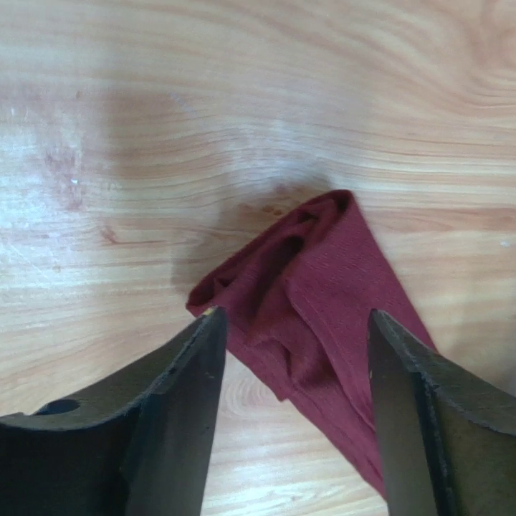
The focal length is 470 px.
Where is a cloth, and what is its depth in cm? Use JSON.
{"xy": [300, 285], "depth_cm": 21.0}
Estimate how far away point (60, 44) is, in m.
0.17
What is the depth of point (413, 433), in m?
0.09
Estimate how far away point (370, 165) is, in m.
0.23
